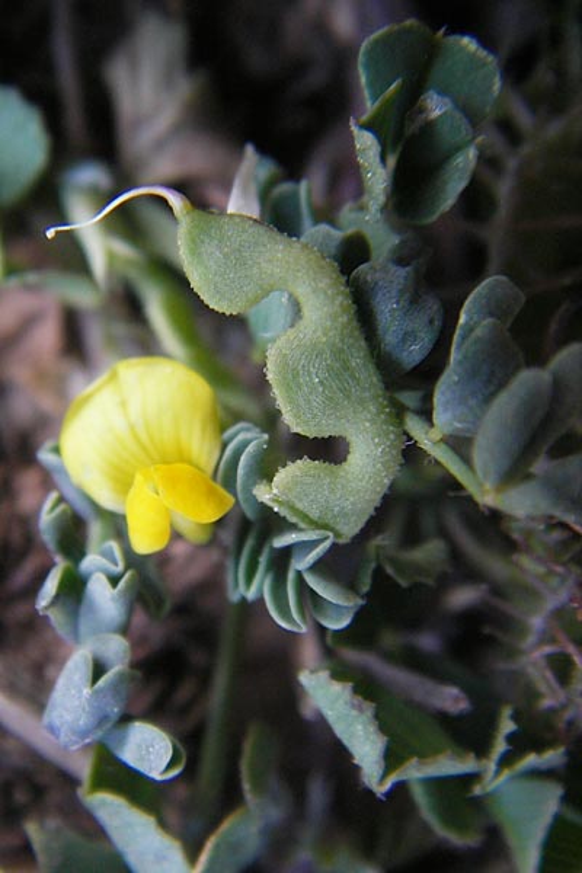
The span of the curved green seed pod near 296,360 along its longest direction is 14 millimetres.
